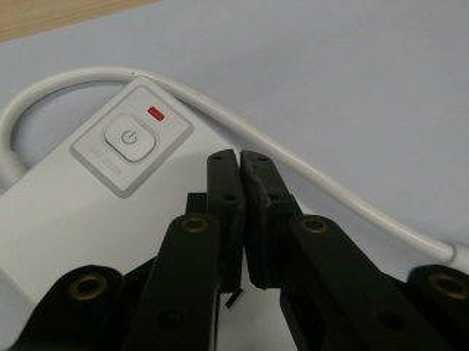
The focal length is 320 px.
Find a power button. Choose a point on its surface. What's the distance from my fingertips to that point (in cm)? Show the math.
Where the fingertips would meet: at (244, 193), depth ≈ 11.2 cm
Power button: at (129, 138), depth ≈ 11.6 cm
Ahead = object depth − fingertip depth = 11.6 − 11.2 = 0.4 cm
Right of the fingertips ≈ -4.1 cm
Down from the fingertips ≈ -2.0 cm
Straight-line distance = √(ahead² + right² + down²) = √(0.4² + (-4.1)² + (-2.0)²) = 4.6 cm
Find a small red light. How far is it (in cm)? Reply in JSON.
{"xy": [154, 111], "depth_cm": 12.1}
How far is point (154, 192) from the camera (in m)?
0.112
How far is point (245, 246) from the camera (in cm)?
8.9
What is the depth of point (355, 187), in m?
0.139
